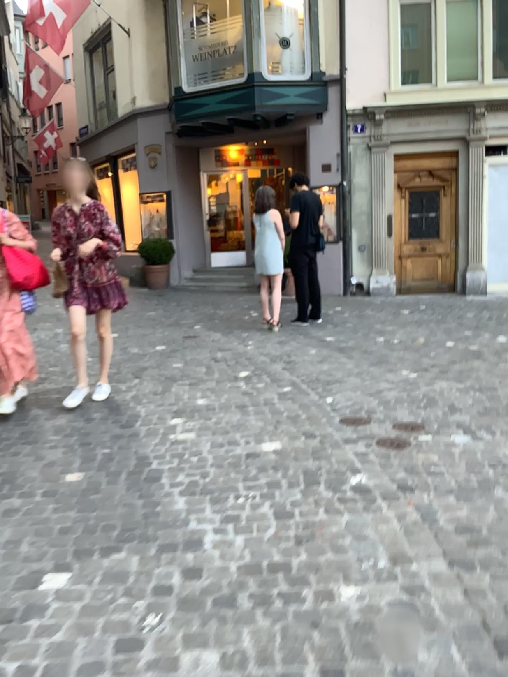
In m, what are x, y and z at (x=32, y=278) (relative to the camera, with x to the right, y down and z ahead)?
(-1.56, -0.43, 4.63)

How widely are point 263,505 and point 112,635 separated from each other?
1078 mm

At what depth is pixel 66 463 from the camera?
141 inches

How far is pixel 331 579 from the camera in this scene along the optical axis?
94.0 inches

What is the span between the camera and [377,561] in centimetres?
250

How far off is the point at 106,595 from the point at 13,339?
264 centimetres

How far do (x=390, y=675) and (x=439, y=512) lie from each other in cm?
114

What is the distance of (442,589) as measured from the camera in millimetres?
2295

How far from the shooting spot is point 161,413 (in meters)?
4.49

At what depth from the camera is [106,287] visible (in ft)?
15.6

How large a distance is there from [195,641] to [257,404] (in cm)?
262

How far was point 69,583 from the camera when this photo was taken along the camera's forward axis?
7.86 feet

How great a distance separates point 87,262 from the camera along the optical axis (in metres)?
4.75

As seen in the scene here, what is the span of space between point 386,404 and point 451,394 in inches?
18.6

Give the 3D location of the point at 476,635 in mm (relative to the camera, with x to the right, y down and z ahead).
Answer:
(674, 900, 2043)

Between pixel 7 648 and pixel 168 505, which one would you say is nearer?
pixel 7 648

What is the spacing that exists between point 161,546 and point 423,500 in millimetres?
1193

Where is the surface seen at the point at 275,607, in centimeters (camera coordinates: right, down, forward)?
(7, 89, 221)

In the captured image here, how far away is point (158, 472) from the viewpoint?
136 inches
